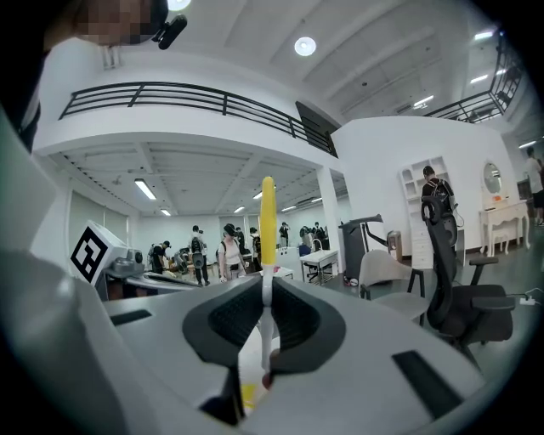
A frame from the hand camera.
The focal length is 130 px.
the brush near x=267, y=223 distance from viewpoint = 4.3 in
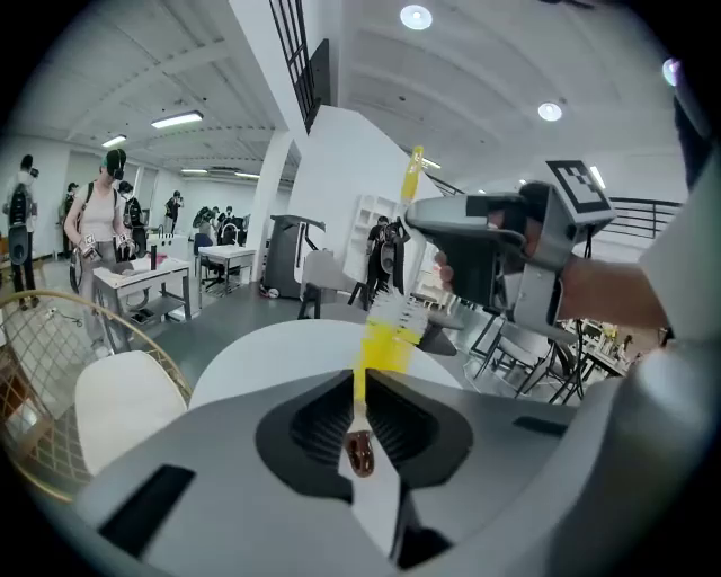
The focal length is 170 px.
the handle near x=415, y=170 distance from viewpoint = 6.5 in
